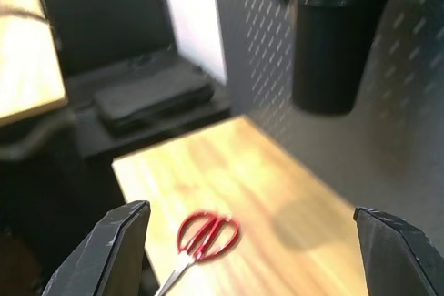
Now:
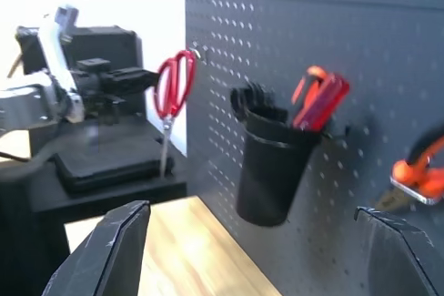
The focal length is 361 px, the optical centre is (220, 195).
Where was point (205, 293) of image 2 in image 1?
[264, 211]
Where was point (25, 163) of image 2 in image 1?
[63, 105]
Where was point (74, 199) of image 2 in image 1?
[118, 139]
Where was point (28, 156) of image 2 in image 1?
[64, 97]
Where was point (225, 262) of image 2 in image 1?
[282, 179]
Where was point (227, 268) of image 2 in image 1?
[286, 184]
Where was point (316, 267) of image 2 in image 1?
[389, 165]
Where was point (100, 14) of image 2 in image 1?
out of view
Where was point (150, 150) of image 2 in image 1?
[187, 80]
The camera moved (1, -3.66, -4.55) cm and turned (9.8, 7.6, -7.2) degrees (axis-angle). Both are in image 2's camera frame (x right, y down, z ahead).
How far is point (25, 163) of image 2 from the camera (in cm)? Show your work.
Match in image 1: (63, 105)
Lens distortion: small
Without the rotation = (63, 105) rotated by (-9.8, -7.6, 7.2) degrees = (18, 142)
Shift in y = 142 − 163 = -21 px
Pixels from centre = 142 − 195 = -53 px
Depth = (focal length × move down − pixels from centre × move ahead) ÷ shift = (361 × (-3.66) − (-53) × (-4.55)) ÷ (-21) = (-1321.26 − 241.15) ÷ (-21) = -1562.41 ÷ (-21) = 74.4 cm
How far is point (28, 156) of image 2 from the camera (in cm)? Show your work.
Match in image 1: (64, 97)
Lens distortion: small
Without the rotation = (64, 97) rotated by (-9.8, -7.6, 7.2) degrees = (21, 135)
Shift in y = 135 − 156 = -21 px
Pixels from centre = 135 − 195 = -60 px
Depth = (focal length × move down − pixels from centre × move ahead) ÷ shift = (361 × (-3.66) − (-60) × (-4.55)) ÷ (-21) = (-1321.26 − 273) ÷ (-21) = -1594.26 ÷ (-21) = 75.9 cm
